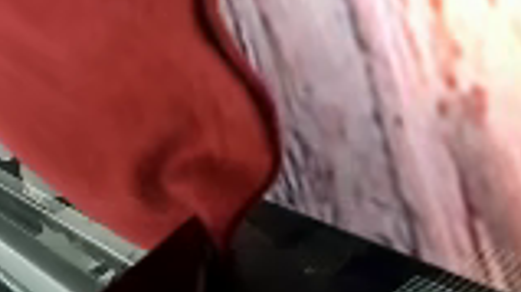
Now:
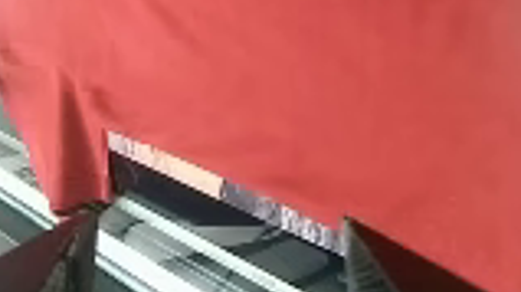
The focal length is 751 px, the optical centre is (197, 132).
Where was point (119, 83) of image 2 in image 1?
out of view
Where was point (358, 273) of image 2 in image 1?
on the gripper
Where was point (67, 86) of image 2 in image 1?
out of view
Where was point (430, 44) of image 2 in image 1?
out of view
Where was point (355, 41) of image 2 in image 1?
out of view
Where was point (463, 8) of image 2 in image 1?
out of view
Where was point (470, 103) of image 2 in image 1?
out of view
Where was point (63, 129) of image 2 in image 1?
out of view
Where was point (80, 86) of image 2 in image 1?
out of view
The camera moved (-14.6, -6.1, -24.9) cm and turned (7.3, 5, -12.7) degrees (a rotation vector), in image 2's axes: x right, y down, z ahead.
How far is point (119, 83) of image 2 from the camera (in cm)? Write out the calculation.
Match in image 1: out of view, so can't triangulate
Depth by eye ≈ 57.8 cm
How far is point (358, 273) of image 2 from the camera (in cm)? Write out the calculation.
Match in image 1: it moves with the camera, so can't triangulate
Depth by eye ≈ 15.1 cm
